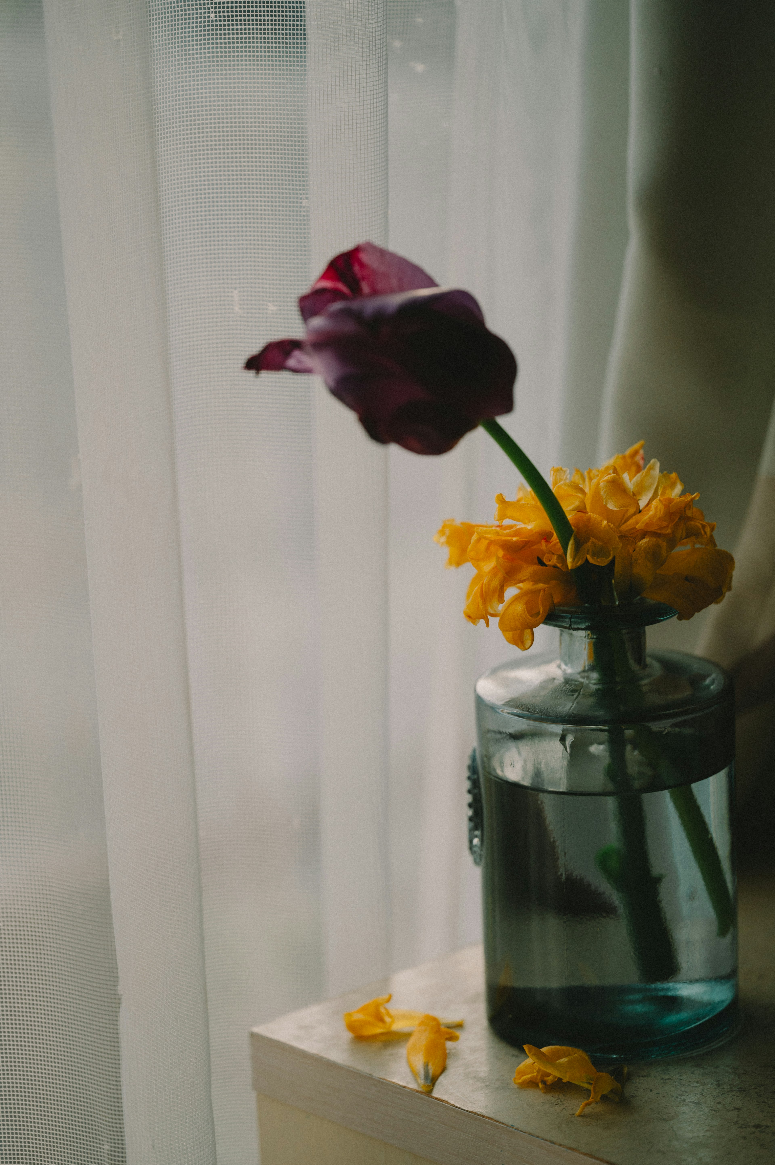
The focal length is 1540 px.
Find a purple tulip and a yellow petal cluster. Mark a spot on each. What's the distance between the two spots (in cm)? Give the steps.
Purple tulip: at (399, 352), depth: about 41.2 cm
Yellow petal cluster: at (601, 537), depth: about 48.6 cm
Offset in the image plane: about 8.0 cm
Depth offset = 48.6 - 41.2 = 7.4 cm
Distance = sqrt(offset in the image plane^2 + depth offset^2) = sqrt(8.0^2 + 7.4^2) = 10.9 cm
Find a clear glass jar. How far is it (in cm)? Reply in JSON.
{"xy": [606, 841], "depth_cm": 49.9}
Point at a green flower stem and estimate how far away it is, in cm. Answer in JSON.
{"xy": [633, 838], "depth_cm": 49.9}
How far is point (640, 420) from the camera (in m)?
0.634
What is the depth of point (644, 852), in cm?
50.0
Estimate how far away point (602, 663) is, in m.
0.511
